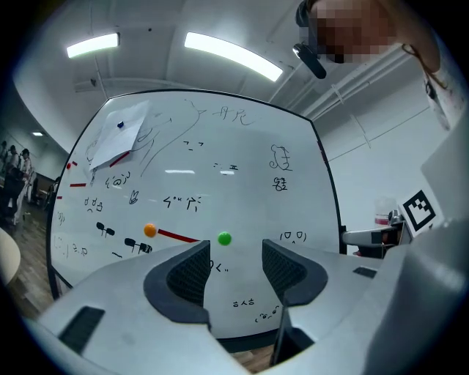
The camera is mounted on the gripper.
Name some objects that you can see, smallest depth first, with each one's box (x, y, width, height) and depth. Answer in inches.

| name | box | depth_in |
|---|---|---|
| orange round magnet | [144, 223, 13, 14] | 8.3 |
| green round magnet | [218, 231, 14, 14] | 9.5 |
| whiteboard | [49, 90, 291, 248] | 11.9 |

